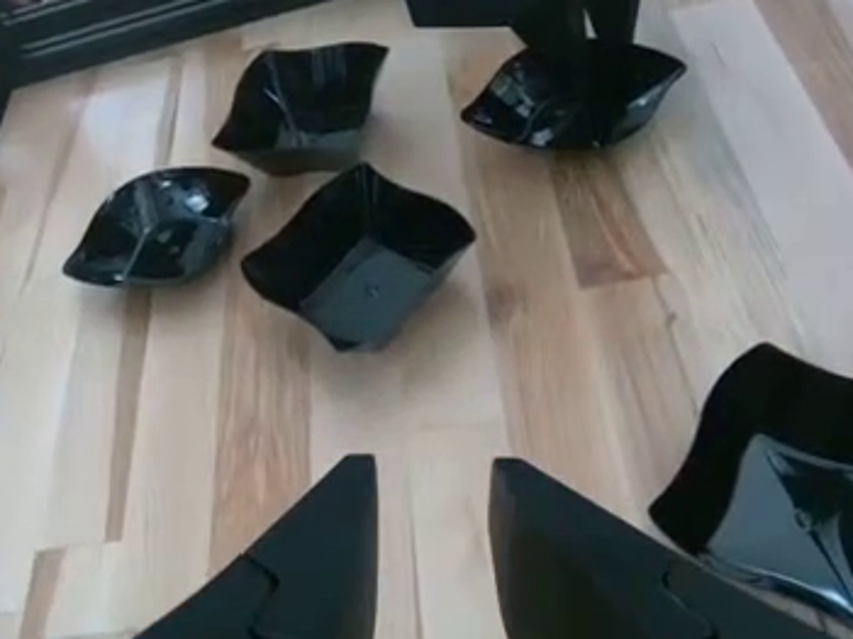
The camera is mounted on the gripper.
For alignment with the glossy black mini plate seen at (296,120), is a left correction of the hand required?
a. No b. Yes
b. Yes
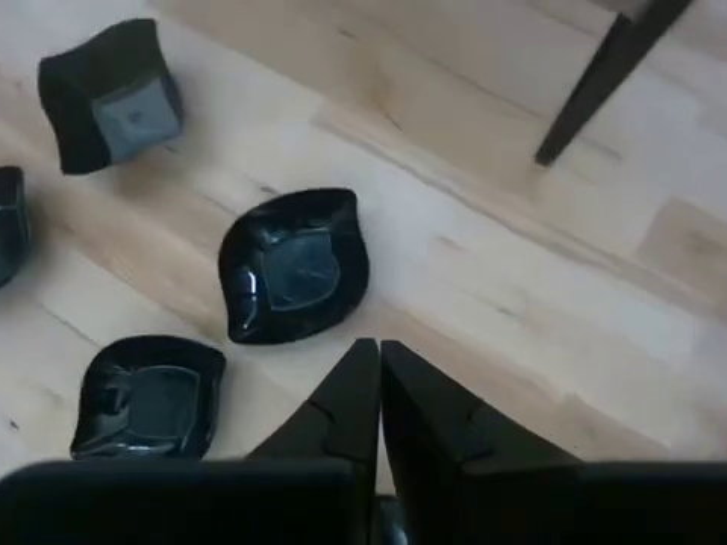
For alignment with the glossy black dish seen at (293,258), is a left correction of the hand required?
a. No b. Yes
b. Yes
